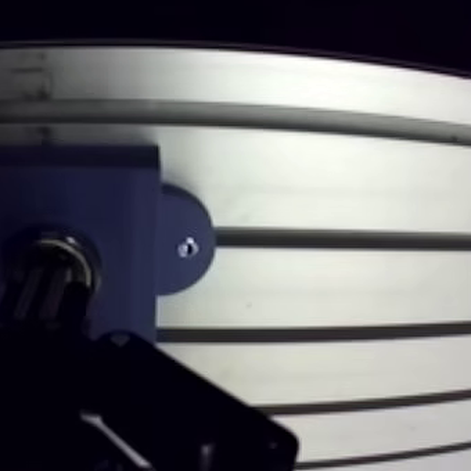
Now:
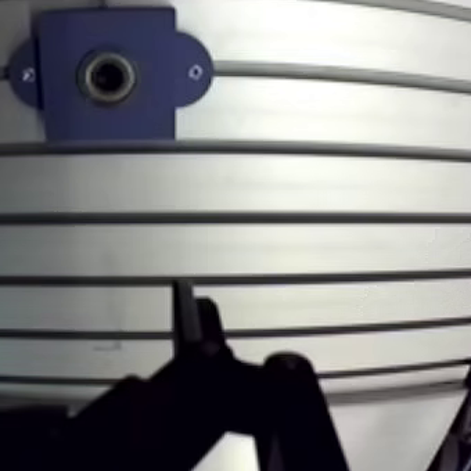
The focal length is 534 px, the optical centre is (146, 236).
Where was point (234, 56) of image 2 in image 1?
[248, 220]
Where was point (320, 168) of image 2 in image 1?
[349, 355]
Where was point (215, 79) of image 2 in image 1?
[217, 253]
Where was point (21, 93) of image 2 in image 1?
out of view
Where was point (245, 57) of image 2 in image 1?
[263, 222]
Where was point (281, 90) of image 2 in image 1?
[309, 265]
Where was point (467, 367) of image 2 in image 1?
out of view
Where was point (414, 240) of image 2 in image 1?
[451, 418]
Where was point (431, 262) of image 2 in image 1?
[465, 436]
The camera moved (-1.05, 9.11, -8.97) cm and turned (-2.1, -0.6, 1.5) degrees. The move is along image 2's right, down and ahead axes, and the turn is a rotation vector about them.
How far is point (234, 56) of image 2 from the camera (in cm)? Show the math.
Same point in image 1: (248, 220)
Lens distortion: too large to triangulate
Depth ≈ 29.8 cm
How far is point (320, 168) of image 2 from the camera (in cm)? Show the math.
Same point in image 1: (349, 355)
Lens distortion: too large to triangulate
Depth ≈ 33.3 cm
